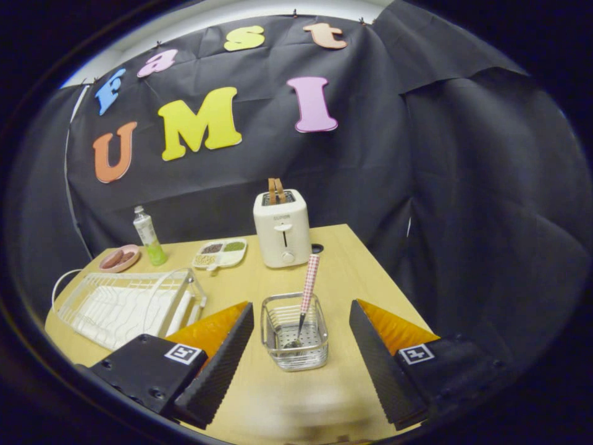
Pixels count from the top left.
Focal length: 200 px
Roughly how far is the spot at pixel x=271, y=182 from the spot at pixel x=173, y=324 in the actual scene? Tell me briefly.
About 43.8 cm apart.
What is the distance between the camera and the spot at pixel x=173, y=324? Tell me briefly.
Its depth is about 27.2 cm.
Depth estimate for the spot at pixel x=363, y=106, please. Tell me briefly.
Its depth is about 63.3 cm.
